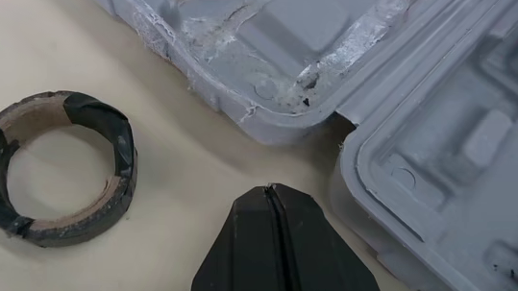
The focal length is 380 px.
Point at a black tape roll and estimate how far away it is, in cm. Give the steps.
Pixel: (118, 150)
Opposite edges: (25, 239), (86, 94)
Apparent size = √((86 - 25)² + (239 - 94)²) = 157 px
Actual size ≈ 4.4 cm
Depth = focal length × actual size / apparent size = 380 × 4.4 / 157 = 10.6 cm
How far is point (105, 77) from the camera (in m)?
0.127
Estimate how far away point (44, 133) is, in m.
0.116
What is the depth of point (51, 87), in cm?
12.4
